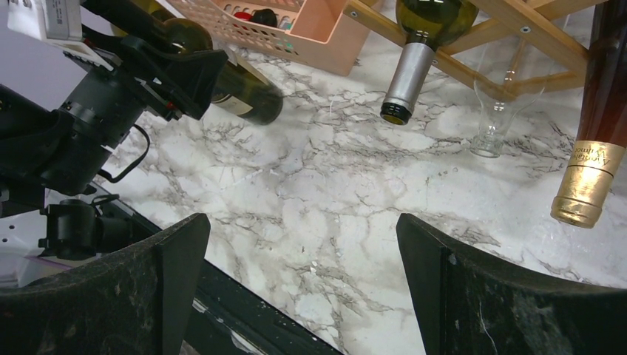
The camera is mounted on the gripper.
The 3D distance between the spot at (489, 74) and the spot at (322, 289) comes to 0.330 meters.
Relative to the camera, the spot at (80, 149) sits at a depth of 0.276 meters.
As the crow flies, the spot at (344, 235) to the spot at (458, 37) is 0.270 meters.
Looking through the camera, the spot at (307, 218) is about 0.465 meters away.
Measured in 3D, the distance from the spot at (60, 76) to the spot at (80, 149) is 0.539 meters.
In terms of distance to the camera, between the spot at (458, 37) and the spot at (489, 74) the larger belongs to the spot at (489, 74).
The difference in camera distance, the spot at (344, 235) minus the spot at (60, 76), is -0.221 meters.
